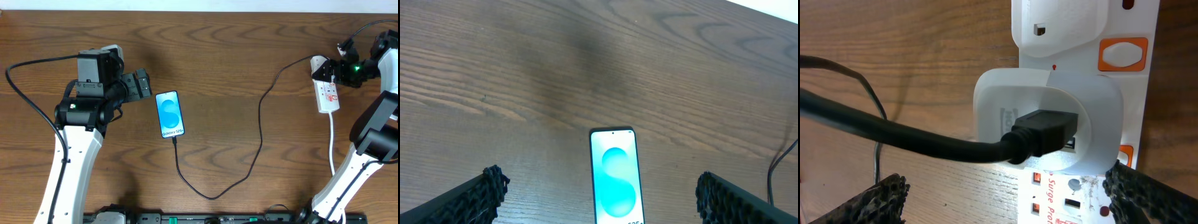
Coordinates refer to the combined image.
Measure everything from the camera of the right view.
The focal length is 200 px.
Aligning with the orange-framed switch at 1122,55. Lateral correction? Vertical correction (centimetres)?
Right: 6.0 cm and up: 5.5 cm
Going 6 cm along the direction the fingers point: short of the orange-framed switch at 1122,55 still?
No
